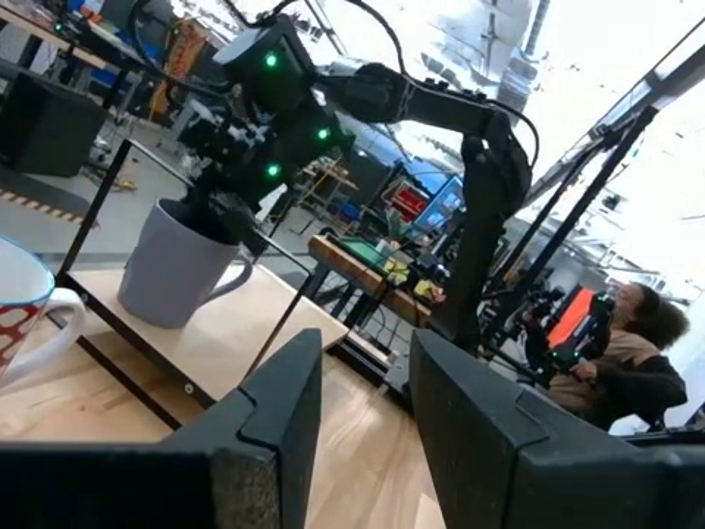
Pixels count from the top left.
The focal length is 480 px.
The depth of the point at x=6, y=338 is 241 millimeters.
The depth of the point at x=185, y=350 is 422 millimeters.
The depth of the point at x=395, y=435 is 636 millimeters.
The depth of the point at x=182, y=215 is 440 millimeters.
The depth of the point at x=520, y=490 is 60 millimeters.
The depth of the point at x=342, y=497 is 443 millimeters.
